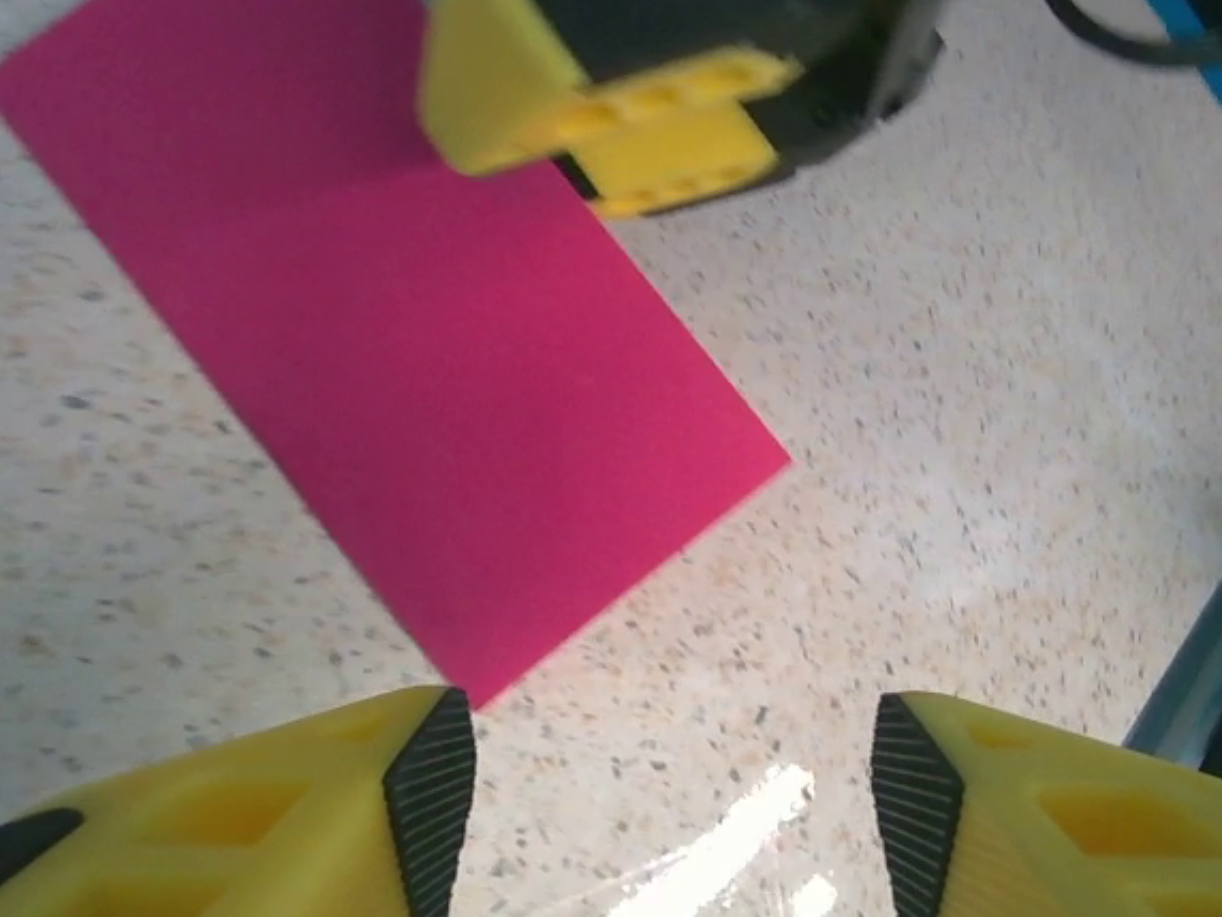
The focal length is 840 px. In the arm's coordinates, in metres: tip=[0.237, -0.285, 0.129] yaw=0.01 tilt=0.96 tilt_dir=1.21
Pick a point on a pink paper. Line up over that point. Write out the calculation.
Pink paper: pixel (498, 420)
Going straight down, the gripper lands at: (441, 748)
Error right in the picture: about -0.002 m
Error up in the picture: about 0.069 m
Picture right, in the arm's axes = (cos(yaw), sin(yaw)) = (cos(0.01), sin(0.01)) = (1.000, 0.010)
Picture up, in the arm's axes = (-sin(yaw), cos(yaw)) = (-0.010, 1.000)
Move = error right * picture right + error up * picture up = -0.002 * (1.000, 0.010) + 0.069 * (-0.010, 1.000) = (-0.003, 0.069) m
Goal = tip + move = (0.237, -0.285) + (-0.003, 0.069) = (0.234, -0.216) m
Distance to move = sqrt((-0.003)^2 + 0.069^2) = 0.069 m
Lined up before the move (within 0.02 m)? 0.069 >= 0.02, so no
